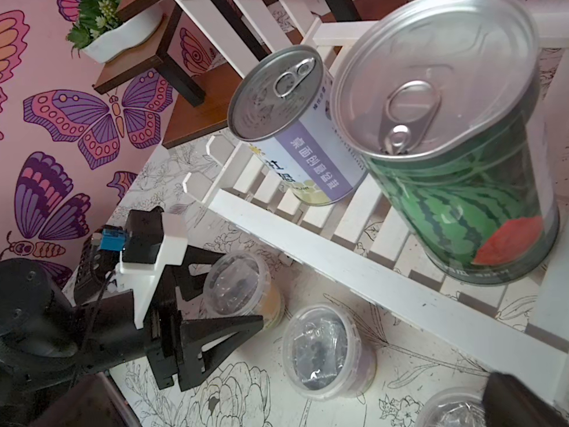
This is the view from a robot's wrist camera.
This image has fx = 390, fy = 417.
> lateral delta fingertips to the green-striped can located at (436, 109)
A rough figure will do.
About 5 cm right.
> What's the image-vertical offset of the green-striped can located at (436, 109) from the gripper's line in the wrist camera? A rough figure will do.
Looks like 5 cm up.
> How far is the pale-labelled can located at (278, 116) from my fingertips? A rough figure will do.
17 cm, roughly.
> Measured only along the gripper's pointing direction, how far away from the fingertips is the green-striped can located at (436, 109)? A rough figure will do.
7 cm from the fingertips.
